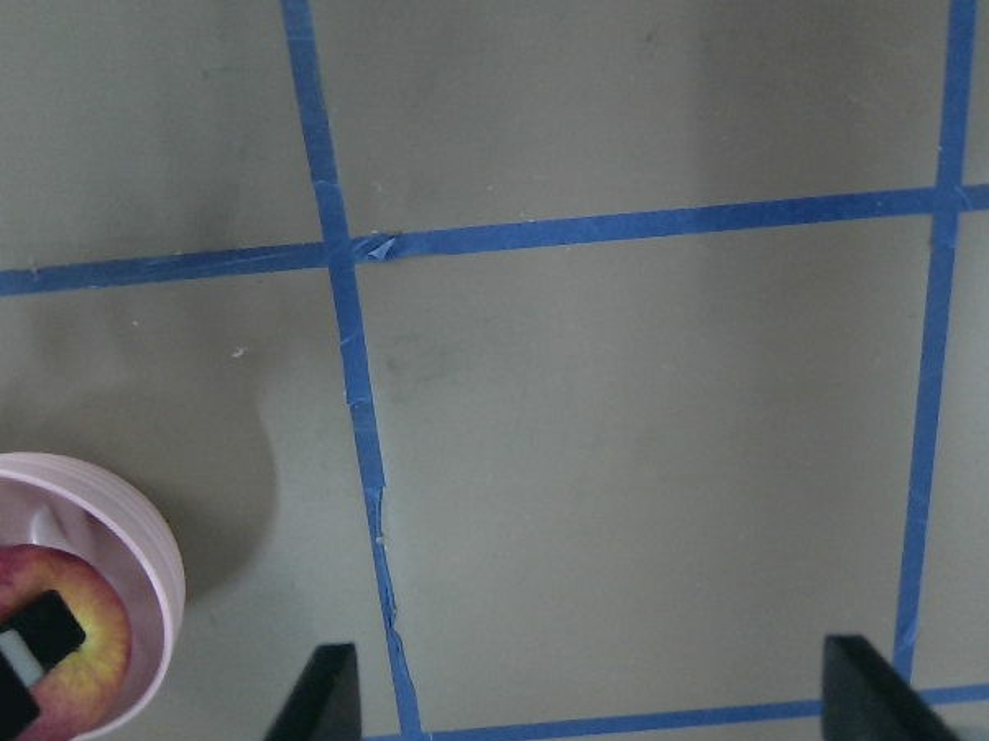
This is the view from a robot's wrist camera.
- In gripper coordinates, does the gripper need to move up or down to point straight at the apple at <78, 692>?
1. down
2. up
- 1
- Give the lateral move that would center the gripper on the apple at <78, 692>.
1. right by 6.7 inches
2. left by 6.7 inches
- 2
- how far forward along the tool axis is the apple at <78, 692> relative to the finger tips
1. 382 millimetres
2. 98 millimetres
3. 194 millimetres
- 2
